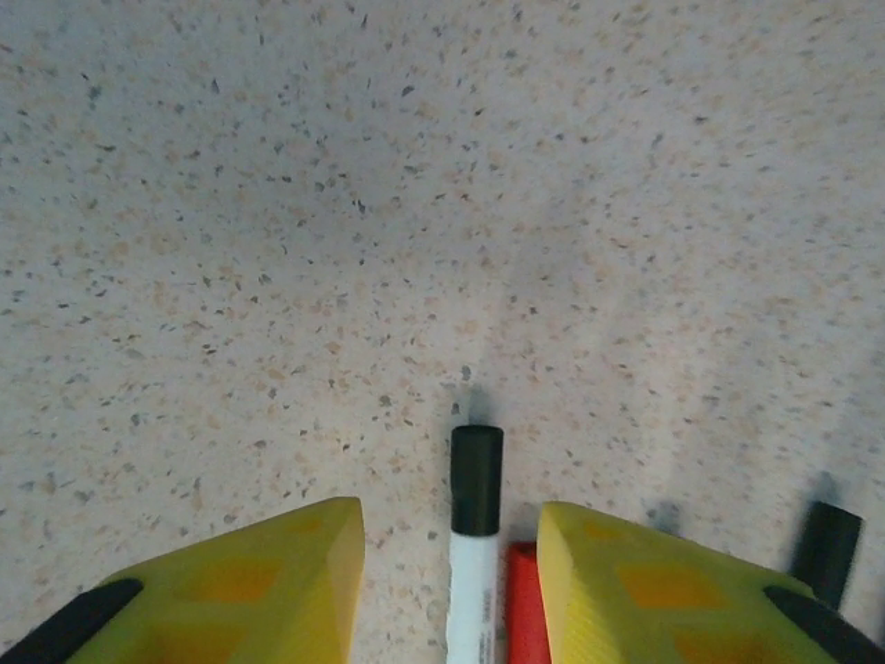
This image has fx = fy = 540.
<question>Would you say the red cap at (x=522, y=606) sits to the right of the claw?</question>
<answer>yes</answer>
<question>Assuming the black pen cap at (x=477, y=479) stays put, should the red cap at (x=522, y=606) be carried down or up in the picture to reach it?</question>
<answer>up</answer>
